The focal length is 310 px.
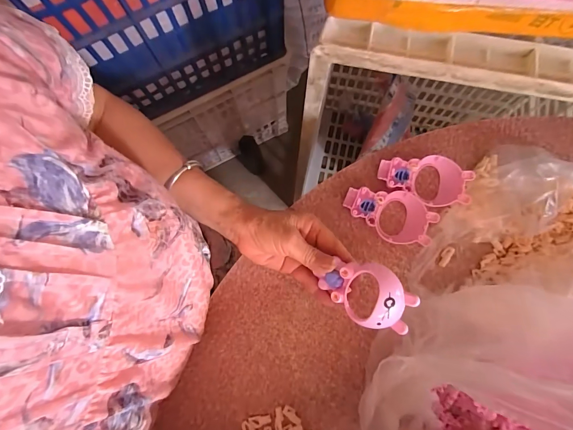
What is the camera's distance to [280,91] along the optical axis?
951 mm

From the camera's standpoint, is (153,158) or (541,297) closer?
(541,297)

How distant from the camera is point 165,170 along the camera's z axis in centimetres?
35.7

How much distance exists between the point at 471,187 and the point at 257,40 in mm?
578

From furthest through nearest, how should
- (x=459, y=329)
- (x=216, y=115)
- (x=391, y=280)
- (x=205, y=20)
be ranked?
(x=216, y=115), (x=205, y=20), (x=459, y=329), (x=391, y=280)

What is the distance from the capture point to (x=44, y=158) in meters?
0.179

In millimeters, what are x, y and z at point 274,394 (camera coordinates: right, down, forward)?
(-14, 202, 350)

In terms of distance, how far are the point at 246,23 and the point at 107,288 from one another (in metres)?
0.618

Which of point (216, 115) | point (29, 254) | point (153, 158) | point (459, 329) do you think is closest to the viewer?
point (29, 254)

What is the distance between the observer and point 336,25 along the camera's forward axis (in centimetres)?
33.1

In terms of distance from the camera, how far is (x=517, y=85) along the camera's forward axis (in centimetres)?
31.1

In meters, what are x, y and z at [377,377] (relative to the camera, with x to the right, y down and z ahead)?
(0.085, 0.151, 0.291)

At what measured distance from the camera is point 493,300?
308mm

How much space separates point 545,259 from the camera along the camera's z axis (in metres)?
0.343

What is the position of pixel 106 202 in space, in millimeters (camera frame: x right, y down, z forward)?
(-125, -9, 216)

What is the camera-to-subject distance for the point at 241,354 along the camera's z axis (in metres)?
0.357

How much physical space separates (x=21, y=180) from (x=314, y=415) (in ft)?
1.142

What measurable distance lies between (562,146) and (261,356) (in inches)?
17.79

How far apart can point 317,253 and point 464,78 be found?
23.2 centimetres

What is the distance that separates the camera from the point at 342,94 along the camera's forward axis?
3.651ft

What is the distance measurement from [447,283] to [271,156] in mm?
923

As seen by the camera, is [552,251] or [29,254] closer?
[29,254]
